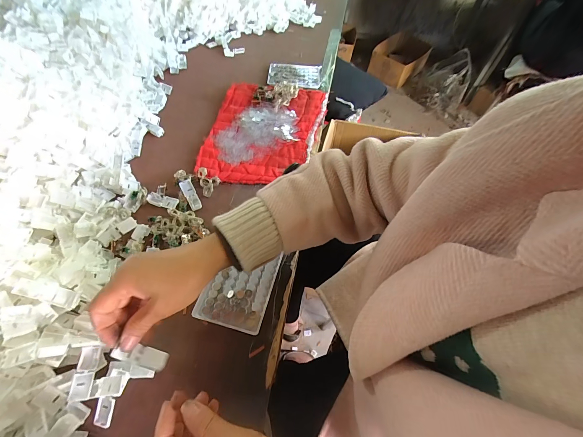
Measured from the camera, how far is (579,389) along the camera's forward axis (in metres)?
0.139

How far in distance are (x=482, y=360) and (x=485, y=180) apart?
12.6 cm

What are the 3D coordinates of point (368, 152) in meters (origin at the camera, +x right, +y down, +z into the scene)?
(0.088, -0.076, 0.311)

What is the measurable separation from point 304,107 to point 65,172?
47.1 cm

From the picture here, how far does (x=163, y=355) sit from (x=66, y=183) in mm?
322

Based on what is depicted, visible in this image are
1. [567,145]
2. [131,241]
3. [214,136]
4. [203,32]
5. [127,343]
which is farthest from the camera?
[203,32]

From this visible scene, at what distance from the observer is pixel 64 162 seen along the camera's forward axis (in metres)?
0.438

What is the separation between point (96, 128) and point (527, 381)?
0.650m

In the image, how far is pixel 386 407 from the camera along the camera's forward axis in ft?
0.797

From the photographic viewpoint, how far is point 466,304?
17.7cm

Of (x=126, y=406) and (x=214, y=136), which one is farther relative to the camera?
(x=214, y=136)

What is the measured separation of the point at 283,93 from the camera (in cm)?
60.5

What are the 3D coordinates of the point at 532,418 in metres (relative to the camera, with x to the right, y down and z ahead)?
(0.132, 0.110, 0.149)

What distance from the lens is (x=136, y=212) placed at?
45.6cm

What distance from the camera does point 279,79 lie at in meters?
0.671

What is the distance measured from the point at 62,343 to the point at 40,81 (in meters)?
0.439

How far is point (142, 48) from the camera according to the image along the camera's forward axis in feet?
2.125

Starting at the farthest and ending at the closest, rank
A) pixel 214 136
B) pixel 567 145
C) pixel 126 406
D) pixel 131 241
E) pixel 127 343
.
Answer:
pixel 214 136, pixel 131 241, pixel 126 406, pixel 127 343, pixel 567 145

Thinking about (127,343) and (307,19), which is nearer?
(127,343)

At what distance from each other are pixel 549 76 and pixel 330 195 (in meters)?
1.682

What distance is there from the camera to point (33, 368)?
302mm

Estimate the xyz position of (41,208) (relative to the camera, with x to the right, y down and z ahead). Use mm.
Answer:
(-354, -14, 384)

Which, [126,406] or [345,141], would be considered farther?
[345,141]
